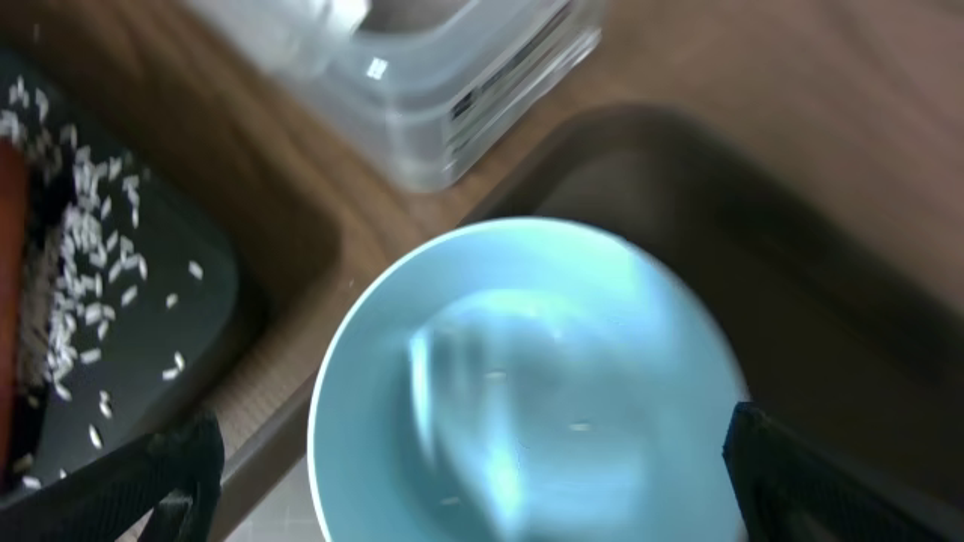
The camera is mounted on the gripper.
### Please estimate how far the light-blue cup at (x=530, y=392) lies ahead of the gripper tips along its pointing axis. Measure in centimeters.
7.1

### In which direction and by how much should the end effector translate sideways to align with the brown serving tray at (x=845, y=341) in centimeters?
14.3 to the right

### what sideways move puts the gripper in line with the light-blue cup at (x=530, y=392) in centimeters?
1.9 to the right

